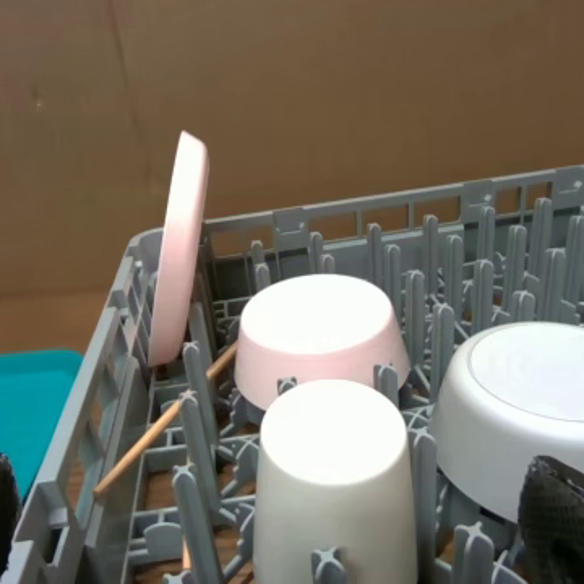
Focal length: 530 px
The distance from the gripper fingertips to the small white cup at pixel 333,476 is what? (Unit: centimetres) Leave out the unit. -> 9.8
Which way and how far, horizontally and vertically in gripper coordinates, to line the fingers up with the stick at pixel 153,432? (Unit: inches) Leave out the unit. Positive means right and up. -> (-2.6, -5.0)
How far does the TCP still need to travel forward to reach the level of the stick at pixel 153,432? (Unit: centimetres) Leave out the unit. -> 16.5
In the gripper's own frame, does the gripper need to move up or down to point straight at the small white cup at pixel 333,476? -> down
